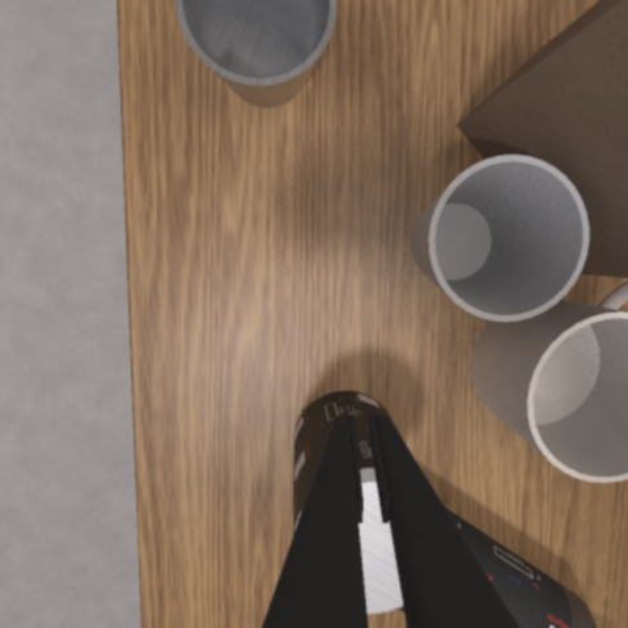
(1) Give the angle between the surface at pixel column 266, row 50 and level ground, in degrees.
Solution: 0
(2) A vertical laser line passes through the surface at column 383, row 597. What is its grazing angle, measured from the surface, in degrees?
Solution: 90
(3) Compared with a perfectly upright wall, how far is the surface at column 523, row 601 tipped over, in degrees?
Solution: 52
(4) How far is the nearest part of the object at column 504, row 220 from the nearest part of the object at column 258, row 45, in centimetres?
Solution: 8.1
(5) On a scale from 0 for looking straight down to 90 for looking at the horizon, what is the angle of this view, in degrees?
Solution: 8
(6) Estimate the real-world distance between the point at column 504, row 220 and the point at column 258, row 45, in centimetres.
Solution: 17.4
